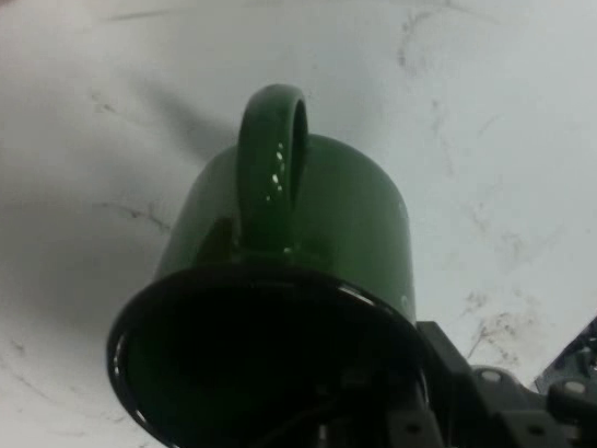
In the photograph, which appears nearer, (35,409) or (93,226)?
(93,226)

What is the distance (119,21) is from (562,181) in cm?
19.6

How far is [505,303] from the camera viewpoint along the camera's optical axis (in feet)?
1.019

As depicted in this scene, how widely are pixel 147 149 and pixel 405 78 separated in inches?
4.37

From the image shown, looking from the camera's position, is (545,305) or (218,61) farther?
(545,305)

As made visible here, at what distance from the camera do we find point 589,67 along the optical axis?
273mm

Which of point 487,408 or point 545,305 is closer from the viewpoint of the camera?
point 487,408

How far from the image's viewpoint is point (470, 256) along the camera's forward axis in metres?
0.301

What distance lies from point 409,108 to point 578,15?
0.074 meters

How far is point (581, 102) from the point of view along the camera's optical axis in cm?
27.8

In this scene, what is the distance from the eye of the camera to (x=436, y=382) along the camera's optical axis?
0.148 m

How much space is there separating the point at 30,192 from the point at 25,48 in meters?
0.059

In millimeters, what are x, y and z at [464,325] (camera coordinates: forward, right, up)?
(314, 79, -48)

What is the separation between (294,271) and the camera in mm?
136

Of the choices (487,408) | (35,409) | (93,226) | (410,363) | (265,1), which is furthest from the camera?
(35,409)

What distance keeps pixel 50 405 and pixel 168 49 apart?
18.1cm

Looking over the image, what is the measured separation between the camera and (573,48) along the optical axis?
27.0cm

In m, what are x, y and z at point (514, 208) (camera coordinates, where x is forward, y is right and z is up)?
(0.294, 0.096, 0.007)

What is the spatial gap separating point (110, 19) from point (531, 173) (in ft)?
0.608

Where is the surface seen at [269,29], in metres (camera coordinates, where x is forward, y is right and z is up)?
(0.264, -0.011, 0.077)

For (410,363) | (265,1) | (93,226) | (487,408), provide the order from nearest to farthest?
1. (487,408)
2. (410,363)
3. (265,1)
4. (93,226)

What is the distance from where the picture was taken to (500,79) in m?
0.274

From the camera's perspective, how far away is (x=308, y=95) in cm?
27.4
